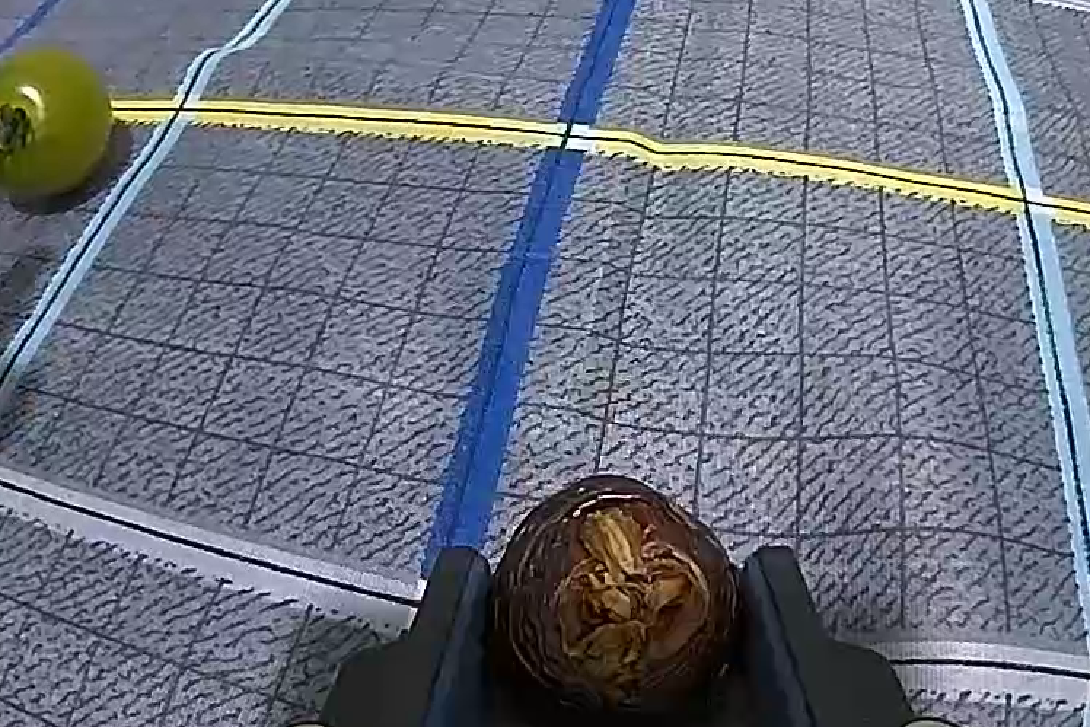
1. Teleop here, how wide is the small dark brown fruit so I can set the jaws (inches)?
roughly 1.3 inches
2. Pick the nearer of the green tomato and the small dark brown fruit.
the small dark brown fruit
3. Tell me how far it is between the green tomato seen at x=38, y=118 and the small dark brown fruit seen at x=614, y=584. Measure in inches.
roughly 6.5 inches
